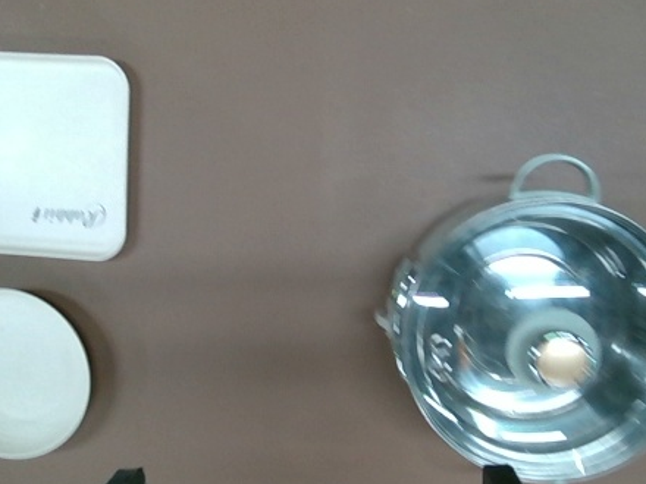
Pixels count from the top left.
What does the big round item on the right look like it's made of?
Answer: It looks like shiny metal with a clear glass lid on top.
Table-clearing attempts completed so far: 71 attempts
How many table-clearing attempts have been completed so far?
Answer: 71 attempts
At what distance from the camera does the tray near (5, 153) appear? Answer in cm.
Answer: 65.8
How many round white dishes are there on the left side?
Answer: There is one round white dish on the left.
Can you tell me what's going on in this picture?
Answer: The camera looks down on a plain brown surface. A shiny pot with a see-through lid sits on the right, while a white rounded rectangular item with cursive lettering and a round white dish are partly in view on the left. Two small dark tips, probably from the gripper, poke in at the bottom edge.
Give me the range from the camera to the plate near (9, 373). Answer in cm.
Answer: 67.6
